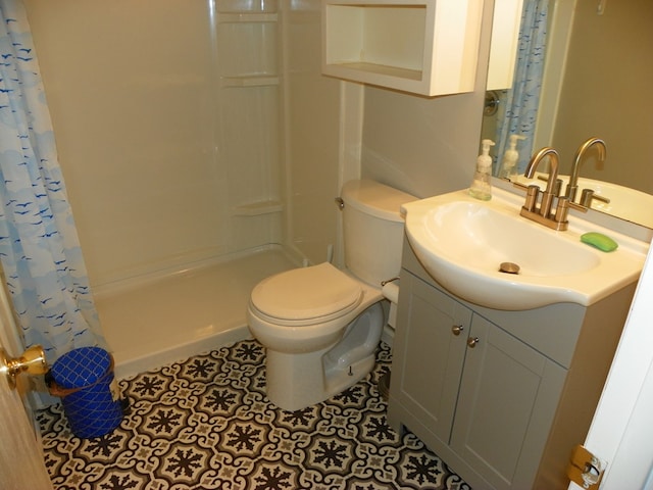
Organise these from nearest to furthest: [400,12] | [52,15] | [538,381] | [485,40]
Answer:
[538,381] < [485,40] < [400,12] < [52,15]

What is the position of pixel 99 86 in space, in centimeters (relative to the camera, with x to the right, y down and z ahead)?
(-107, -75, 246)

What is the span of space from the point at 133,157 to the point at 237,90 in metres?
0.65

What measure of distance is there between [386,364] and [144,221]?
1.49 m

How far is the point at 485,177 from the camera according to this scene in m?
1.65

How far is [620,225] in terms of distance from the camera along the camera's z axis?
139 centimetres

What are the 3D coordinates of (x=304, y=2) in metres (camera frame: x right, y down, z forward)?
(-0.10, -1.09, 2.35)

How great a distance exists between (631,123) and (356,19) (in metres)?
1.14

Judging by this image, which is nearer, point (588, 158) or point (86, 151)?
point (588, 158)

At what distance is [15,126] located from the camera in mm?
1703

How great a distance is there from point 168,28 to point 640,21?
2.03 meters

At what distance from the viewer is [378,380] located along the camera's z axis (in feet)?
7.30

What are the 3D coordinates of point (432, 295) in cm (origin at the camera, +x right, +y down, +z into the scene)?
(32, 15, 160)

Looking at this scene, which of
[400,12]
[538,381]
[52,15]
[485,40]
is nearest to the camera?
[538,381]

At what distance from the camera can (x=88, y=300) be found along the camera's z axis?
208cm

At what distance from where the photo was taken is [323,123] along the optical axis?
2.44 meters

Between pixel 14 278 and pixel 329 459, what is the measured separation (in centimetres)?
129

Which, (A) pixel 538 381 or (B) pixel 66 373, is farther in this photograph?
(B) pixel 66 373

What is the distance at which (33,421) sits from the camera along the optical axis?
192cm

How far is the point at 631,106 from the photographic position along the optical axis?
1.33 m

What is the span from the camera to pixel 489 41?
1614mm

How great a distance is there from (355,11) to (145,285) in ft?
5.84

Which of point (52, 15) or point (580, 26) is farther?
point (52, 15)
